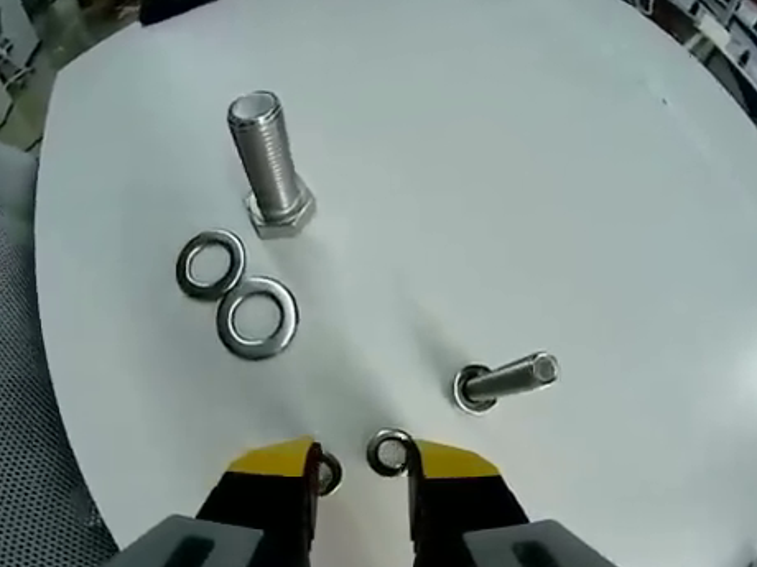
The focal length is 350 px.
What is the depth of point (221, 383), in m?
0.135
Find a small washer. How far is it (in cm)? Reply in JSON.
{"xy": [259, 285], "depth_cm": 14.9}
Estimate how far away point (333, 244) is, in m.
0.157
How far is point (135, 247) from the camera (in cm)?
15.9
